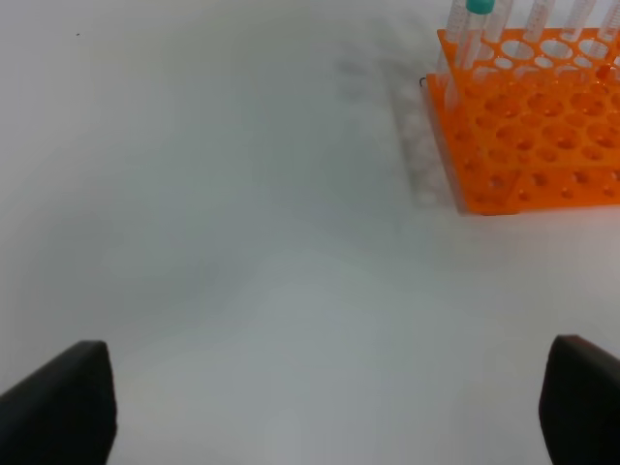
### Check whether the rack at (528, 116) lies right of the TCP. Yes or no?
Yes

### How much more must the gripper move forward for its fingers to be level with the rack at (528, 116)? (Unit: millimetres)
288 millimetres

